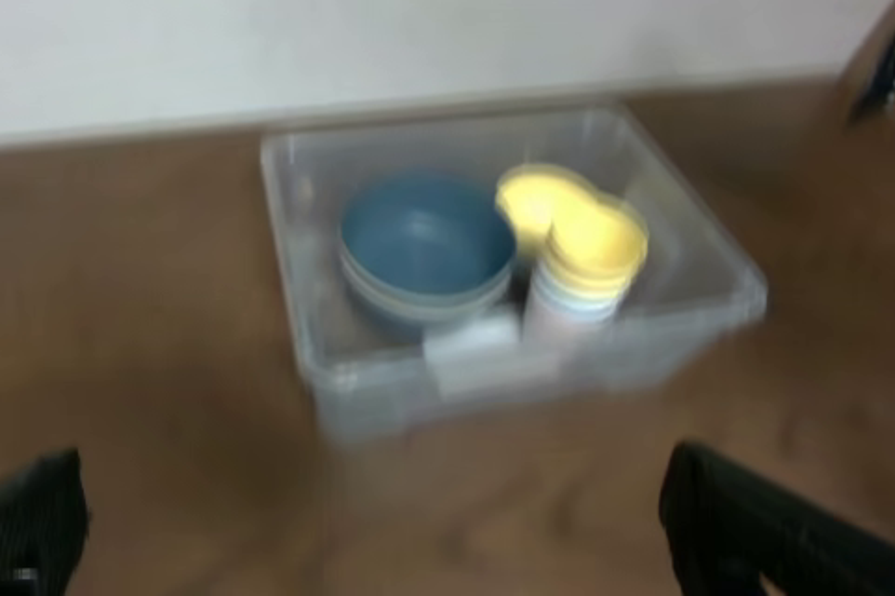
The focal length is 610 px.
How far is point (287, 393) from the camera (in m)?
0.557
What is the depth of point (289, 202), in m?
0.624
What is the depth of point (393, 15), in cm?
74.0
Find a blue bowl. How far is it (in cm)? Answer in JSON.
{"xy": [425, 230], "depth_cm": 63.0}
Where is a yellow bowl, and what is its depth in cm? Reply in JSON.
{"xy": [546, 192], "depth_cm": 64.6}
